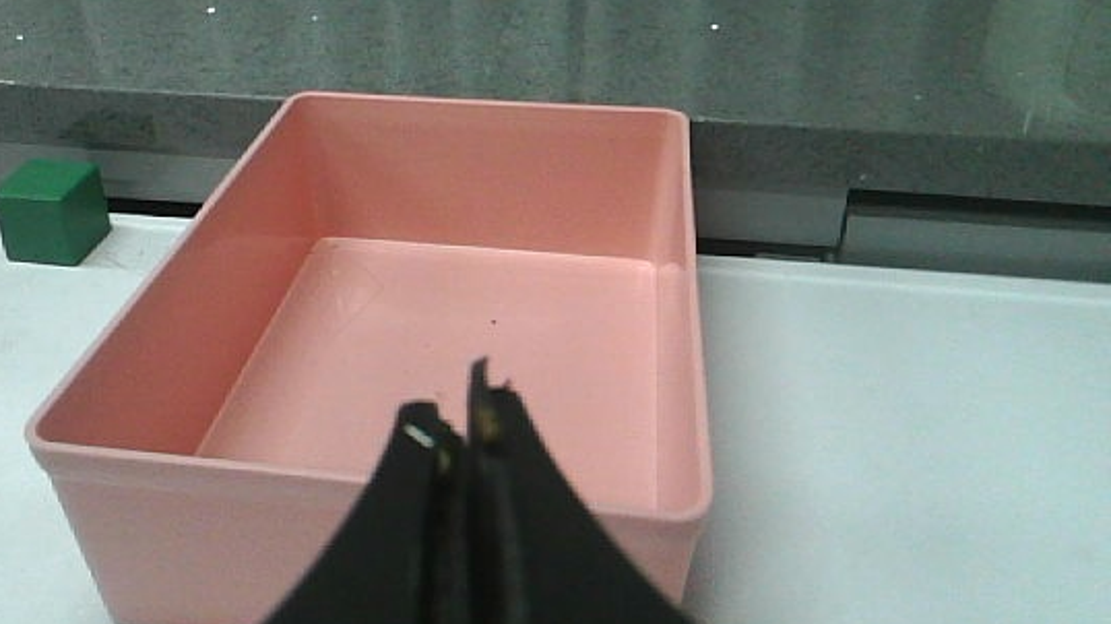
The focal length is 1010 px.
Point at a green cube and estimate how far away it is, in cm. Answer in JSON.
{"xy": [52, 220], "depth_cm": 63.0}
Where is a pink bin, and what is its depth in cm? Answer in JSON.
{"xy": [393, 240], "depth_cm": 65.2}
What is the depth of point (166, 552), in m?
0.37
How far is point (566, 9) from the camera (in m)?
0.78
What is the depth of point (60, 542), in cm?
44.8
